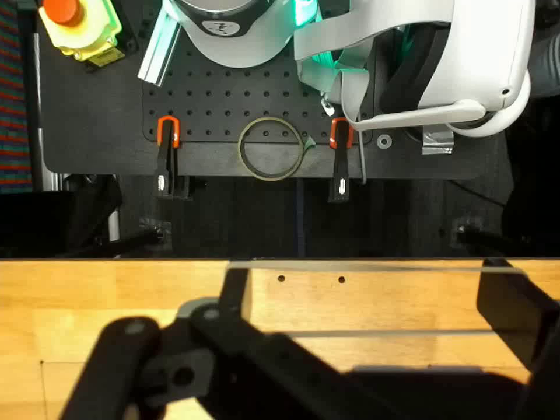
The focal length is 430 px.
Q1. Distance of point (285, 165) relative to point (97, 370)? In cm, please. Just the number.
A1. 46.7

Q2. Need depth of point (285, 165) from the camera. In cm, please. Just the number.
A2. 54.8

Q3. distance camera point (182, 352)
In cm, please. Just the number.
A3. 11.0

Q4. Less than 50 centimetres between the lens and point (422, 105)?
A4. yep

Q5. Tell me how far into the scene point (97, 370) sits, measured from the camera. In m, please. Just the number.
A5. 0.093

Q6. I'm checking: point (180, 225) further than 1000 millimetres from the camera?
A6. yep

